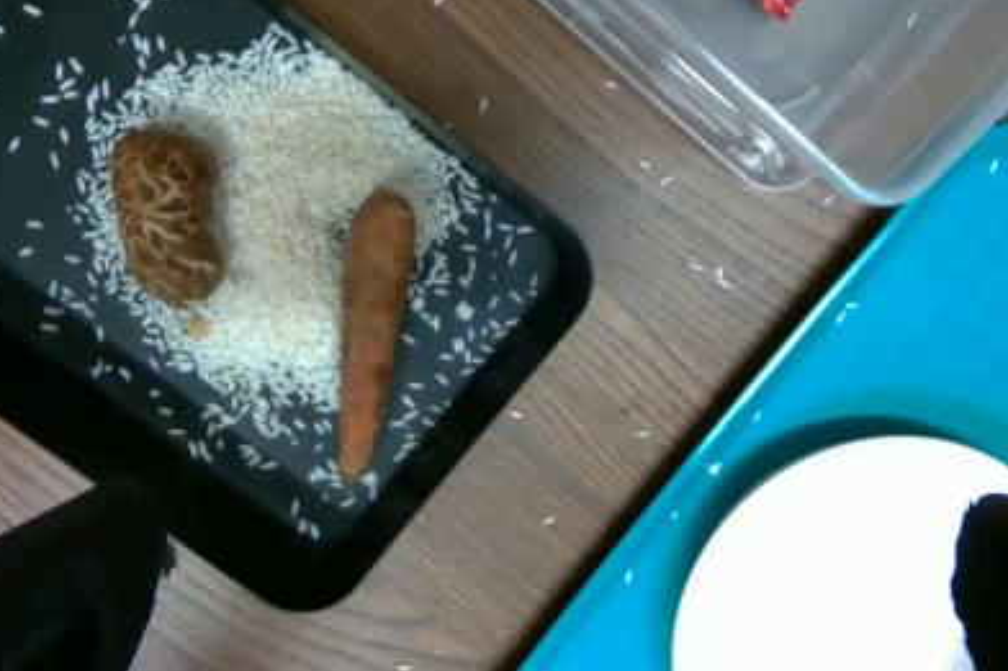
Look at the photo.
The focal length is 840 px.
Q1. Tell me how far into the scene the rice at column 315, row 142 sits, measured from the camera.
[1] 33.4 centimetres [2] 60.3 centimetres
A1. [1] 33.4 centimetres

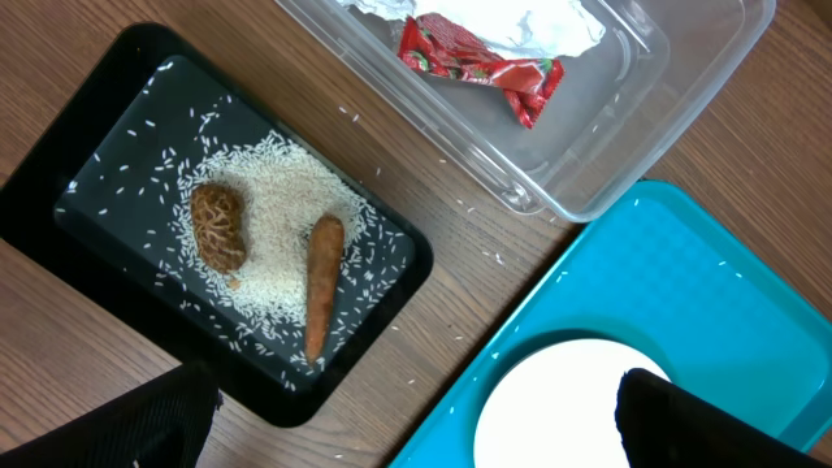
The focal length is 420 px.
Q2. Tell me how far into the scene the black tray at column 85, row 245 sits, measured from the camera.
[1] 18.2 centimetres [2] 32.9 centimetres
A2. [2] 32.9 centimetres

